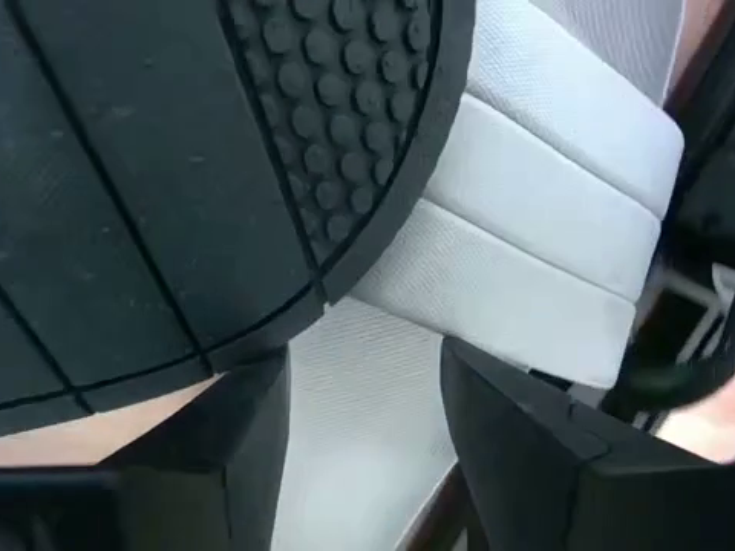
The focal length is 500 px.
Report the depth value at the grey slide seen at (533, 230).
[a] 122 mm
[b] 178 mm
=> a
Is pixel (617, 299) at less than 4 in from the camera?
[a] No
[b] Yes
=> a
